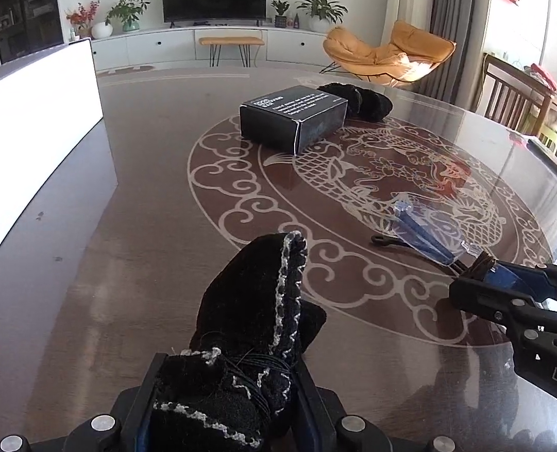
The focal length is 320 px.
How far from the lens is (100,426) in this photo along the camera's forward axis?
58mm

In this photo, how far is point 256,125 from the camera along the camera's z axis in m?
0.26

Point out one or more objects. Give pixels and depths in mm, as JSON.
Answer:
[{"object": "black pouch", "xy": [257, 337], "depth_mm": 88}]

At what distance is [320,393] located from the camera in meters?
0.08

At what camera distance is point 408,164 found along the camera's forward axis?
0.934 ft

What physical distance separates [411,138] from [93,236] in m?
0.34

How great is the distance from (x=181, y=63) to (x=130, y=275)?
9.116 feet

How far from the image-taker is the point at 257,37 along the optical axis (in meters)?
2.33

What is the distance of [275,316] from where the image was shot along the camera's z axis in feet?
0.30

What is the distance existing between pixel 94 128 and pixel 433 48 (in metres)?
2.28

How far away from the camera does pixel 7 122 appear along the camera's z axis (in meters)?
0.15

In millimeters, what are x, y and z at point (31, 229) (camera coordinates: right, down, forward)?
(-162, -5, 165)

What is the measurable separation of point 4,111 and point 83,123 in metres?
0.12

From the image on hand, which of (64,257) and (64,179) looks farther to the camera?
(64,179)

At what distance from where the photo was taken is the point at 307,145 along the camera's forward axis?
26.4 centimetres

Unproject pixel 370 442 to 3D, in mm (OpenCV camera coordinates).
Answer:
(25, 50, 62)

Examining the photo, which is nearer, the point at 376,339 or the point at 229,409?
the point at 229,409

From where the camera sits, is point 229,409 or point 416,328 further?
point 416,328
